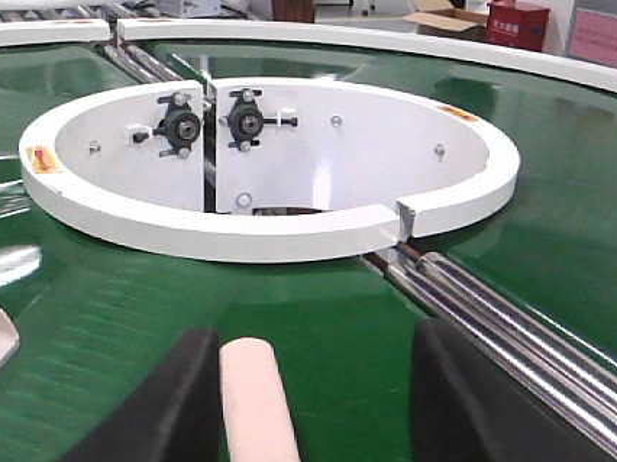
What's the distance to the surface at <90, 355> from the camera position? Seen from the camera, the surface at <90, 355> lies at a depth of 55.6 cm.
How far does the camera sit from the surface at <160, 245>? Relative to the camera, the surface at <160, 245> sits at a depth of 69.1 cm.
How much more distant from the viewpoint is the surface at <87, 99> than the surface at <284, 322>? In this image, the surface at <87, 99> is behind the surface at <284, 322> by roughly 41.3 cm.
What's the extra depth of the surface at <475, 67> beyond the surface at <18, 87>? Along the optical axis, the surface at <475, 67> is offset behind the surface at <18, 87> by 36.1 cm.
